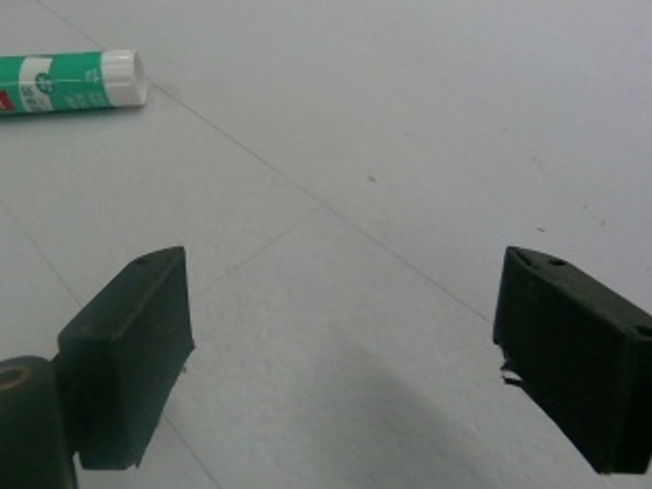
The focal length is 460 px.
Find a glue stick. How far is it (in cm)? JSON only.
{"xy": [57, 82], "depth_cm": 20.2}
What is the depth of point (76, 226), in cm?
17.3
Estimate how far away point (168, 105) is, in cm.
22.4
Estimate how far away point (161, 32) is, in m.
0.27
